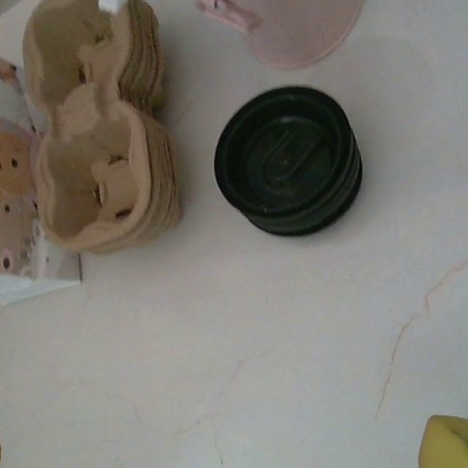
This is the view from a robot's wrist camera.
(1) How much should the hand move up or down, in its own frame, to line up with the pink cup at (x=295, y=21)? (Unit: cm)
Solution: up 7.8 centimeters
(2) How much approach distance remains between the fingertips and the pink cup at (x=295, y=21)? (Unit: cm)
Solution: 28.1 centimeters
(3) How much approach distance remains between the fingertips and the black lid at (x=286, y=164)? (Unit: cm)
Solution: 24.2 centimeters
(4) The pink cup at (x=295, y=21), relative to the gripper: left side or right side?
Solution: right
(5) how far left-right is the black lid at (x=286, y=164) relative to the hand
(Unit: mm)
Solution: right 51 millimeters
